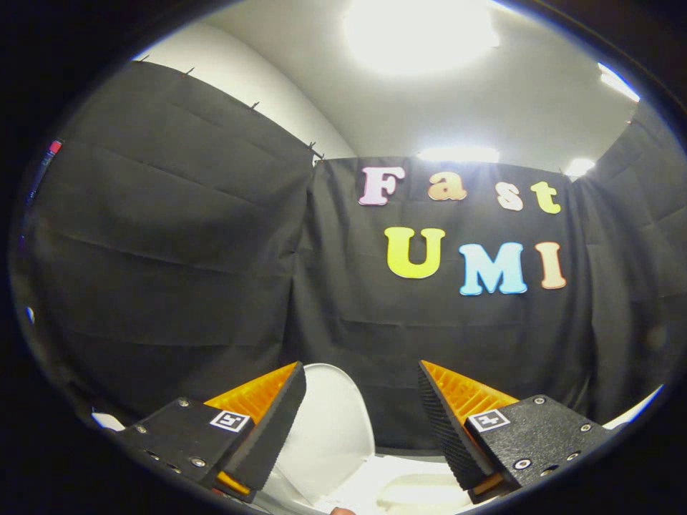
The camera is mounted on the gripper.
Point <247, 147> lies at roughly 1.1 m from the camera.
Comparing point <496, 224> with point <207, 124>, the nearer to the camera is point <207, 124>.
Point <366, 117> has a depth from the camera of 2.7 m.
Looking at point <371, 137> and point <393, 203>, what sits nearer the lens is point <393, 203>.
The distance between the lens and point <533, 122> is 1.7 m.
In the real scene, point <207, 124> and point <496, 224> are separated by 1.6 m, point to point.
